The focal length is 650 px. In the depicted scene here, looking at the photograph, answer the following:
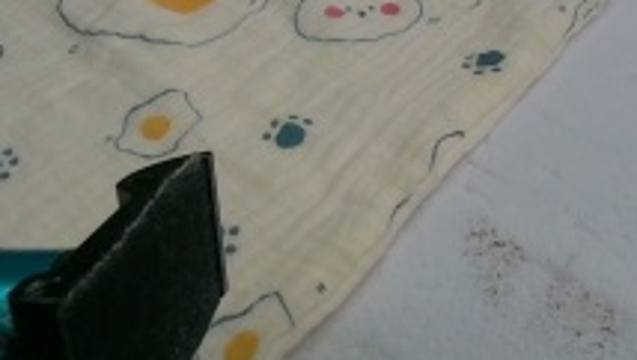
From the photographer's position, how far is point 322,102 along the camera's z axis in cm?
22.9

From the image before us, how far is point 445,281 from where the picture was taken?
0.17 metres

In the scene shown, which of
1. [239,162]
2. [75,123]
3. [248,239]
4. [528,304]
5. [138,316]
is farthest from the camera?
[75,123]

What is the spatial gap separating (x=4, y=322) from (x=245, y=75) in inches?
6.92

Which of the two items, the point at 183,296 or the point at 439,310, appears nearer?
the point at 183,296

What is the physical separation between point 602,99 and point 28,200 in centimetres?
19.0

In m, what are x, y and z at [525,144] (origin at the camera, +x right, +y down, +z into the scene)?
(0.067, -0.012, 0.204)

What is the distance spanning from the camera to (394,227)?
0.621 feet

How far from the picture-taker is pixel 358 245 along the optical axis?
0.19 m

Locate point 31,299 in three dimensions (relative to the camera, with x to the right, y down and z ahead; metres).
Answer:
(-0.027, 0.012, 0.068)

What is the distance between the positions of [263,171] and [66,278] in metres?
0.14

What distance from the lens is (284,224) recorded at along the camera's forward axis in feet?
0.64

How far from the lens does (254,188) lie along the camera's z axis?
206 millimetres

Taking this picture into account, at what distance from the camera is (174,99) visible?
0.24m

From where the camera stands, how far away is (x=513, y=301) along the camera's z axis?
0.17 m

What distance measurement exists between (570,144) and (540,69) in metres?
0.04

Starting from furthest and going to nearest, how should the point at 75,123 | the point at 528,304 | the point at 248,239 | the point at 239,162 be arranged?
the point at 75,123
the point at 239,162
the point at 248,239
the point at 528,304

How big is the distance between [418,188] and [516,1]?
0.11 meters

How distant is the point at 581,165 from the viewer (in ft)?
0.64

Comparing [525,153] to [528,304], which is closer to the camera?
[528,304]

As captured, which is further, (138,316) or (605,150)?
(605,150)

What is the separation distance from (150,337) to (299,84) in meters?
0.16

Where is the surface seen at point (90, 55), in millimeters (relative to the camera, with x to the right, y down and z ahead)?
(-86, -48, 262)
